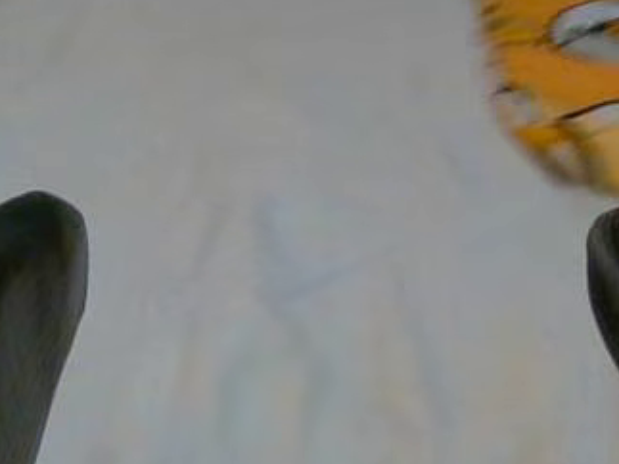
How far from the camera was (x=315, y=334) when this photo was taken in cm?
34.2

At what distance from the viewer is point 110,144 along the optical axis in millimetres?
473

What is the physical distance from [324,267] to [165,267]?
0.252ft

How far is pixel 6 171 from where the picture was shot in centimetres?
43.9

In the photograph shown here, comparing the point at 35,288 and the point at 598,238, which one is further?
the point at 598,238

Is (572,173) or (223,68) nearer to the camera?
(572,173)

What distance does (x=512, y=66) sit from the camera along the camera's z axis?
0.57m

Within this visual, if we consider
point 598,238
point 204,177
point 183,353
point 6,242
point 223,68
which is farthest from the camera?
point 223,68

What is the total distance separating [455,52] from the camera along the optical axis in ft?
2.03

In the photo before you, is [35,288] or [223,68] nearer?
[35,288]

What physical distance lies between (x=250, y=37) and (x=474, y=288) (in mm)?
349

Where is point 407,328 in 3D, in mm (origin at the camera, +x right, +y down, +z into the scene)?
(42, 42, 346)

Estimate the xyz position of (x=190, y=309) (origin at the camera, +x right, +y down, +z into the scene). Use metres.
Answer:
(-0.054, 0.035, 0.350)

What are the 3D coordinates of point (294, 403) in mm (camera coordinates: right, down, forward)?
(-7, 67, 312)

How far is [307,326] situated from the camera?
1.132 ft

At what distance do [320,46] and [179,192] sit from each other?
0.798 feet

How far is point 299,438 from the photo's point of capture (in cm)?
29.9

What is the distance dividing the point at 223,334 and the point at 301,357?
36 mm

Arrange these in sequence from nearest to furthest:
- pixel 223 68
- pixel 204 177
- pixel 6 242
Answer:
pixel 6 242, pixel 204 177, pixel 223 68

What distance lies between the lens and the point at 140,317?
346mm

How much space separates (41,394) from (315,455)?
0.720 ft

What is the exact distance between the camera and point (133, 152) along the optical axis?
46.6 centimetres

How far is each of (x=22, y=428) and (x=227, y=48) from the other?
1.823 ft
